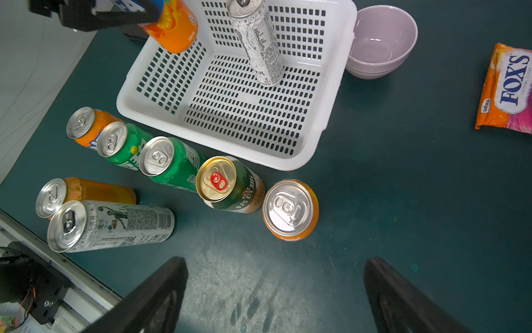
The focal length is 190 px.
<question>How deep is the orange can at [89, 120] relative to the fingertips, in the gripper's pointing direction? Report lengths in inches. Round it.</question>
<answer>9 in</answer>
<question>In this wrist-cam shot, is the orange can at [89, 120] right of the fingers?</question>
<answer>no</answer>
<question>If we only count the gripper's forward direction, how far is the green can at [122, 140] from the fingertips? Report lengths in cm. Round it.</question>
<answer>20 cm</answer>
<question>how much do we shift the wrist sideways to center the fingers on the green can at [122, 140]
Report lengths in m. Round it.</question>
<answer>left 0.23 m</answer>
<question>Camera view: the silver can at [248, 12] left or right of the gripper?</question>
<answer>left</answer>
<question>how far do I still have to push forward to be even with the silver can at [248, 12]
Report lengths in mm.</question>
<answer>248 mm</answer>
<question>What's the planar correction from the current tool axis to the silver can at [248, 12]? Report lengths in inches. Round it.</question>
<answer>left 1 in / up 6 in</answer>
